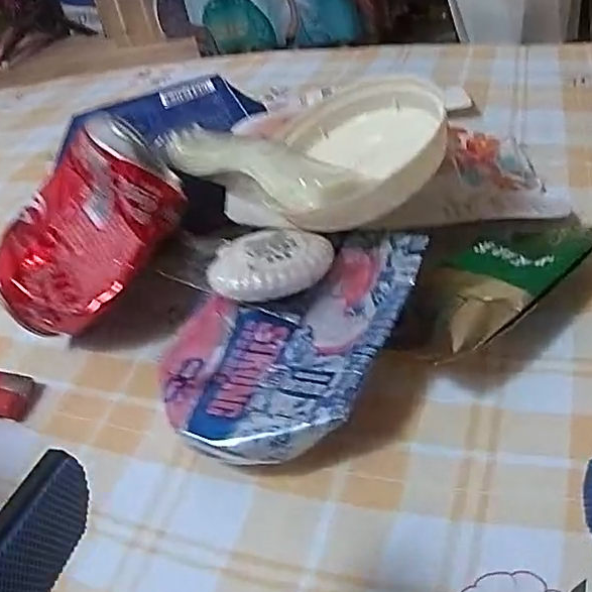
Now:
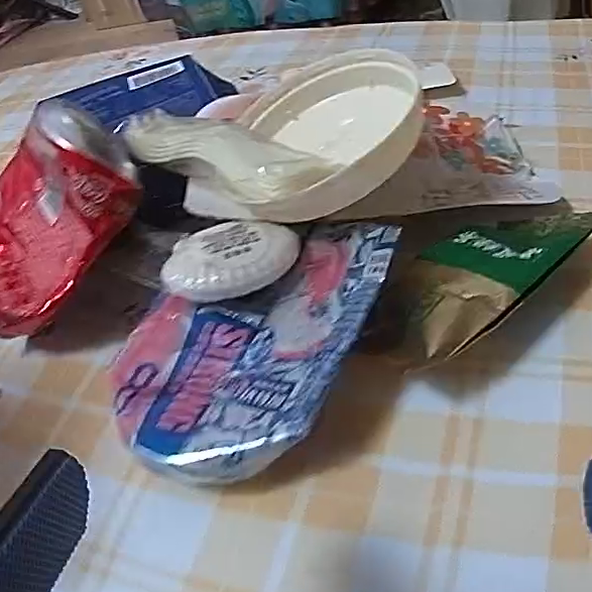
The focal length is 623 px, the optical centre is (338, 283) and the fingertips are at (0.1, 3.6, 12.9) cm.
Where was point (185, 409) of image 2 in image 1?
[231, 398]
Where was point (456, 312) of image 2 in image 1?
[477, 313]
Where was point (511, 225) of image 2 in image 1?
[525, 236]
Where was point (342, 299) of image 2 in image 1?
[375, 300]
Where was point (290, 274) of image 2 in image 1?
[327, 278]
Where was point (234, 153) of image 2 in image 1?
[273, 167]
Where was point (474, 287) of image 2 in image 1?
[494, 291]
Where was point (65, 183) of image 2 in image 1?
[114, 191]
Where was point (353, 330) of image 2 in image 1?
[387, 327]
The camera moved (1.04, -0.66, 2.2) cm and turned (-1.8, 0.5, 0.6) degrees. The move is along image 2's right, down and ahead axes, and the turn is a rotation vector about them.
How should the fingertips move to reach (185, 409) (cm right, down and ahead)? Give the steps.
Match in image 1: (231, 398)
Lens distortion: too large to triangulate
Depth ≈ 19.5 cm
Right of the camera ≈ -5.0 cm
Down from the camera ≈ 4.1 cm
From the fingertips = (right, down, depth) − fingertips = (-5.0, 4.1, 19.5) − (0.1, 3.6, 12.9) = (-5.1, 0.5, 6.6) cm
Is that point where the fingertips would close? no
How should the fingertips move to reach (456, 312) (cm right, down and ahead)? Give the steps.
Match in image 1: (477, 313)
Lens distortion: small
Without the rotation = (477, 313) rotated by (1.8, -0.5, -0.6) degrees = (471, 292)
Disparity in y = 292 − 312 = -20 px
Pixels from centre = 292 − 283 = 9 px
Depth = (focal length × move down − pixels from centre × move ahead) / disparity = (623 × (-0.66) − 9 × 2.2) / (-20) = (-411.18 − 19.8) / (-20) = -430.98 / (-20) = 21.5 cm
Right of the camera = (x − centre x) × depth / focal length = (456 − 338) × 21.5 / 623 = 4.1 cm
Down from the camera = (y − centre y) × depth / focal length = (312 − 283) × 21.5 / 623 = 1.0 cm
From the fingertips = (right, down, depth) − fingertips = (4.1, 1.0, 21.5) − (0.1, 3.6, 12.9) = (4.0, -2.6, 8.6) cm
Is that point where the fingertips would close? no
